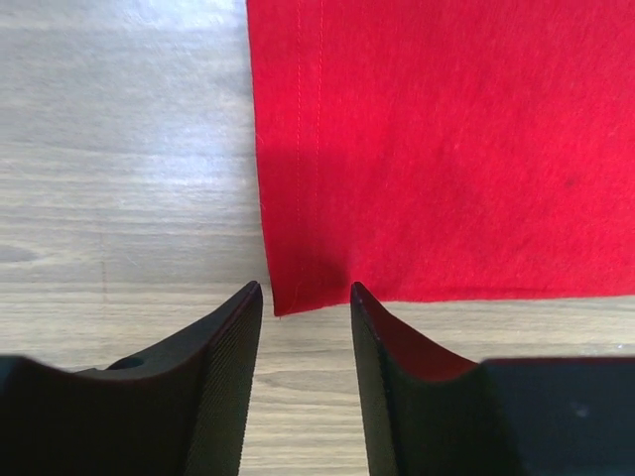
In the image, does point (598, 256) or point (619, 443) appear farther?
point (598, 256)

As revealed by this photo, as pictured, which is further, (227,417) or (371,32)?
(371,32)

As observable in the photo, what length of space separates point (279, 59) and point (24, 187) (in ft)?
0.346

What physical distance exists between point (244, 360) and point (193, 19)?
103mm

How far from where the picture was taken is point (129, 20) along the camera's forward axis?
0.381 ft

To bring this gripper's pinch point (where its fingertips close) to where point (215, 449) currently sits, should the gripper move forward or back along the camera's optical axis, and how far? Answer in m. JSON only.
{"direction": "back", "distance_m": 0.067}

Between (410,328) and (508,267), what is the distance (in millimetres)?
84

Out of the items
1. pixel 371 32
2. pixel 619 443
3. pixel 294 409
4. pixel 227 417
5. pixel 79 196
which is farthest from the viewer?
pixel 294 409

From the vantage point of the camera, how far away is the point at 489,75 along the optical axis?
124 mm

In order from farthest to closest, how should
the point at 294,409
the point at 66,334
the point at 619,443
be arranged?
the point at 294,409, the point at 66,334, the point at 619,443

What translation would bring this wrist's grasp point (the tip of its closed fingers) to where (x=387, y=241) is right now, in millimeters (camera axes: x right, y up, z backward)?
(33, 19, -4)

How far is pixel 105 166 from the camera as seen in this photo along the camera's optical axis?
0.454 feet

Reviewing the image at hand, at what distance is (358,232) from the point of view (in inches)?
5.98

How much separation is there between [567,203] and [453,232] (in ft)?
0.141

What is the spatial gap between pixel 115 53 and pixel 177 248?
0.071 meters

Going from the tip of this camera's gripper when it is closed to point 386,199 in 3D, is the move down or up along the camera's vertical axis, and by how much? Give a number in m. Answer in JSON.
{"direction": "up", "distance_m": 0.035}

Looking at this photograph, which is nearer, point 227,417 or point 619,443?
point 619,443

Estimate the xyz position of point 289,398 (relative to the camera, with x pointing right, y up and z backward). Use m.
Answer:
(-0.016, -0.080, -0.199)

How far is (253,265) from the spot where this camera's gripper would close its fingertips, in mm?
25

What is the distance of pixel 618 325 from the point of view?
177mm

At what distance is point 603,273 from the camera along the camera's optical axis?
0.531ft

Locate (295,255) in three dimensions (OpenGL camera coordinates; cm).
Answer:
(-1.0, -0.5, -15.6)

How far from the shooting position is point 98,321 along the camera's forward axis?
0.174 m

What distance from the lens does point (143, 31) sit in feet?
0.385

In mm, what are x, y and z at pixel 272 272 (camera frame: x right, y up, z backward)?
(-20, -12, -160)

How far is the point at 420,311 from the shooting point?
172 millimetres
